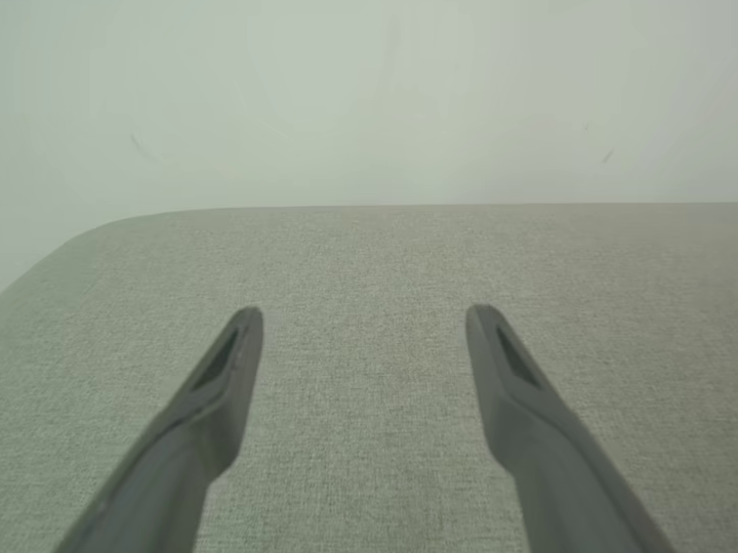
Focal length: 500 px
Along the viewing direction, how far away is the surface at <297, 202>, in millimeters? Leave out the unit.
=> 678
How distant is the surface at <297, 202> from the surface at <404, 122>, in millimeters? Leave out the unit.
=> 173
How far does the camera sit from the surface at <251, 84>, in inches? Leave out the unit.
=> 24.0
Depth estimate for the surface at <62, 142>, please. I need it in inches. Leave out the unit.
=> 25.5
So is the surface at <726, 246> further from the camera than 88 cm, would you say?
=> No.
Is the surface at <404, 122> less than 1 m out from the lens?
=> Yes.
